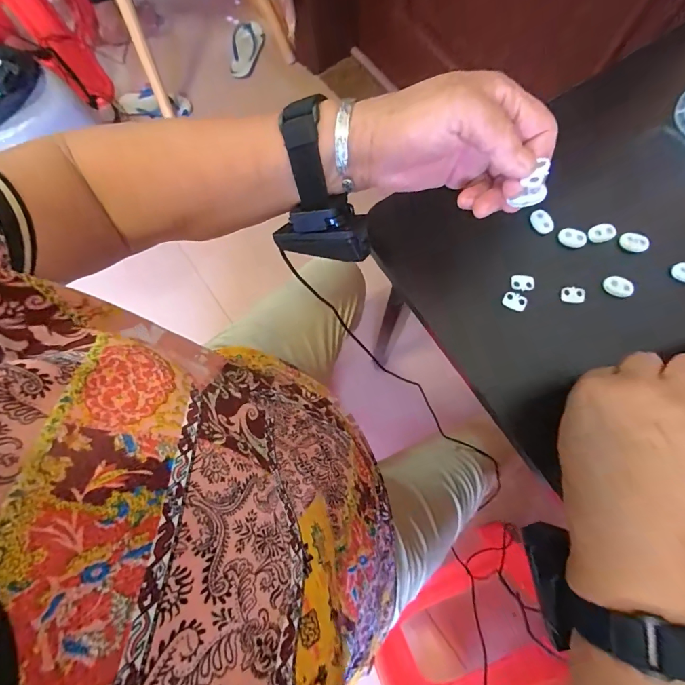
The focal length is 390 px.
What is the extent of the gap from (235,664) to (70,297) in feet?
0.730

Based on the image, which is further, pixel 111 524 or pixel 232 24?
pixel 232 24

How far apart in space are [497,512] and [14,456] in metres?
0.998

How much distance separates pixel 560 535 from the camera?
0.844 ft

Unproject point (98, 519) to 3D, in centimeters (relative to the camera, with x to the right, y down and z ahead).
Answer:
(-11.1, 8.1, 17.7)

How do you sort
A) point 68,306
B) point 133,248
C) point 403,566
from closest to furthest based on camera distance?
point 68,306 → point 133,248 → point 403,566

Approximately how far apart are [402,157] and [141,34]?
162.3 cm

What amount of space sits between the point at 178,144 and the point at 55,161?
88mm

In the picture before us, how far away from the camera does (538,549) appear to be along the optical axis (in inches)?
10.19

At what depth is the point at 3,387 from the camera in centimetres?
17.3

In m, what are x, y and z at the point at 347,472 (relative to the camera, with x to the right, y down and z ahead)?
(0.005, 0.118, 0.354)

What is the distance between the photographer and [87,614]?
0.152 m

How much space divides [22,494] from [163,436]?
0.063 m

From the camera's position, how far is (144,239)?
298 millimetres

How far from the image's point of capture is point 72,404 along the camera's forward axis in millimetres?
196

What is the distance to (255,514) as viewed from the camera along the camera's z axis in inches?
8.57

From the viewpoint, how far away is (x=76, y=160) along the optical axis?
26.2cm

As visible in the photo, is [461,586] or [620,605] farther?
[461,586]

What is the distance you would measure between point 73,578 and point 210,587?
57 mm

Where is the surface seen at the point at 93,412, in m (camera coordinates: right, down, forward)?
(-0.129, 0.036, 0.201)

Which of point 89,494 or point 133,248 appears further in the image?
point 133,248

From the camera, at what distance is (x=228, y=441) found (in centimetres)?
24.5

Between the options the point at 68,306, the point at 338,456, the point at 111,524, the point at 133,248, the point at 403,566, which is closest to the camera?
the point at 111,524
